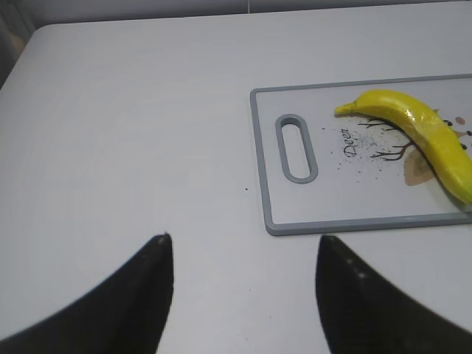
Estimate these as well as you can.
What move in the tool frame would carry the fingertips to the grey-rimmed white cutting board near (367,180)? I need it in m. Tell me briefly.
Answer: You'd move 0.14 meters right, 0.08 meters down and 0.27 meters forward.
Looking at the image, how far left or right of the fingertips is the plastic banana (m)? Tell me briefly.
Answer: Best guess: 0.18 meters right.
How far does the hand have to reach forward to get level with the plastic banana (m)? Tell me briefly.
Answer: About 0.33 meters, forward only.
